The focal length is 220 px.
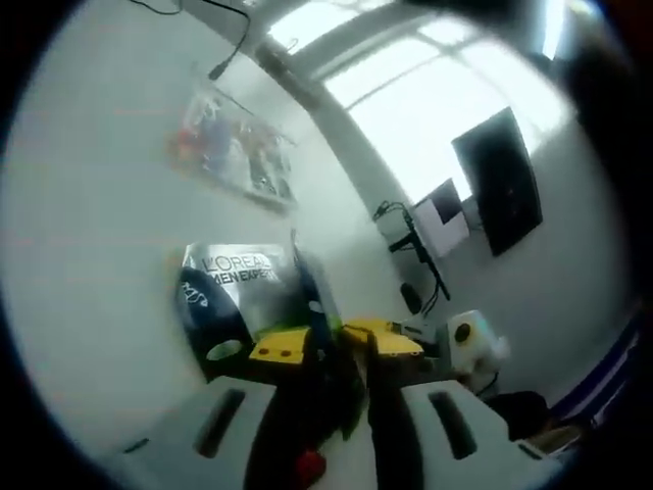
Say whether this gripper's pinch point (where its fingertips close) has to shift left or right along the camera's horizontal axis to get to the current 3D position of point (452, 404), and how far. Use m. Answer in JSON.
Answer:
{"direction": "right", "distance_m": 0.040}

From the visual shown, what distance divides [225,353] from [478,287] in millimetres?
1085

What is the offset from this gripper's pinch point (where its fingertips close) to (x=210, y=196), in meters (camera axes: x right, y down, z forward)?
(-0.099, -0.084, 0.032)

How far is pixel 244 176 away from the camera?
0.208m

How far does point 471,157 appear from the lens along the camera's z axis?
68.0 cm

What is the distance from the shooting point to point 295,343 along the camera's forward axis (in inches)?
3.38

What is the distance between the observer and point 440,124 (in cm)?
124.5

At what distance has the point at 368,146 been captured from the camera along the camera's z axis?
1450 mm

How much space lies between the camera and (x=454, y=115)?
1195mm

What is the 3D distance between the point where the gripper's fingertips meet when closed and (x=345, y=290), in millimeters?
160

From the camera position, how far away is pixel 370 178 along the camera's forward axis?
4.664 ft

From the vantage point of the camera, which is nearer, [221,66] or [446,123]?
[221,66]

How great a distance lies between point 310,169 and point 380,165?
42.44 inches

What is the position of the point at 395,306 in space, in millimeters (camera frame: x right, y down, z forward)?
(141, 157, 457)

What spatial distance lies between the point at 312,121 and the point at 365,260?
84.3cm

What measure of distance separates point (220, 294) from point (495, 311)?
1.127 m

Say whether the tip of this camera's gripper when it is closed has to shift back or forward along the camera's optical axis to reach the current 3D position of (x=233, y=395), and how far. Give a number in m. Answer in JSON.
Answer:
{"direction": "back", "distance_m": 0.075}

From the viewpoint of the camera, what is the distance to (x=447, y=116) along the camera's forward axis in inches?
48.01

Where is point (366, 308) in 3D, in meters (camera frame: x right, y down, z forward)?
(0.051, 0.108, 0.310)

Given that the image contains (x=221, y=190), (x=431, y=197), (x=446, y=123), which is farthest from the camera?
(x=446, y=123)

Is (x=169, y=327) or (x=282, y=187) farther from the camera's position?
(x=282, y=187)

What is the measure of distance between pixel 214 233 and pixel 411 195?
1335 millimetres

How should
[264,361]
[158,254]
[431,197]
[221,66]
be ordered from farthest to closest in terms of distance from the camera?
1. [431,197]
2. [221,66]
3. [158,254]
4. [264,361]

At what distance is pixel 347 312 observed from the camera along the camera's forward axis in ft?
0.828

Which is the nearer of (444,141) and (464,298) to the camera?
(464,298)

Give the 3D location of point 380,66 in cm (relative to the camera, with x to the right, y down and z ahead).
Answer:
(42.8, -154.9, 148.8)

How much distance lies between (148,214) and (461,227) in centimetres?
111.2
